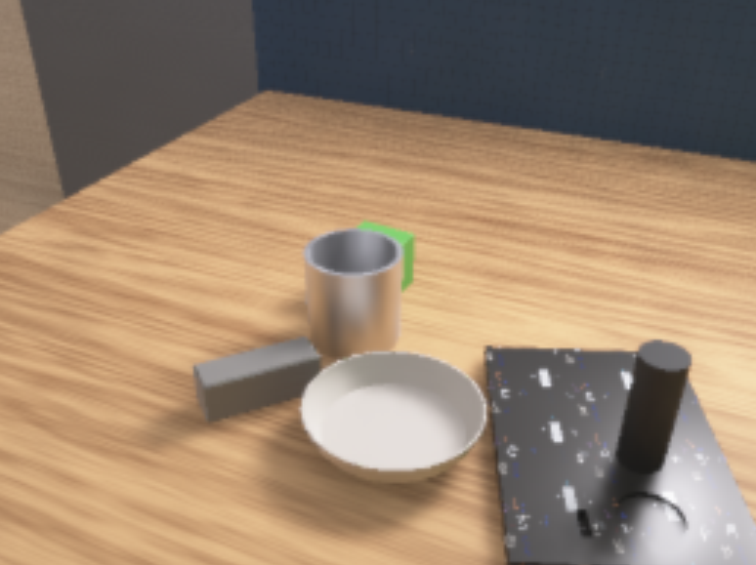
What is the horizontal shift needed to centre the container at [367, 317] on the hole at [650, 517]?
9.2 inches

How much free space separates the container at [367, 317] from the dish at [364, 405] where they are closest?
0.9 inches

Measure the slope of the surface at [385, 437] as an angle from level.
0°

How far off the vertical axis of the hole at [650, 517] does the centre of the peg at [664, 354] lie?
1.7 inches

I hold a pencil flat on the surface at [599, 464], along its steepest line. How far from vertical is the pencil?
89°

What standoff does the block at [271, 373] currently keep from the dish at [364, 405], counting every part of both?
0.3 inches

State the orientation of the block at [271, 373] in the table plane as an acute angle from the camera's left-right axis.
26°

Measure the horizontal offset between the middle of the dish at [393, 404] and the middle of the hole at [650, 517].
5.7 inches

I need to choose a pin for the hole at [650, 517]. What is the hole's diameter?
1.3 inches

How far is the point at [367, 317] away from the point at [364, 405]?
2.4 inches

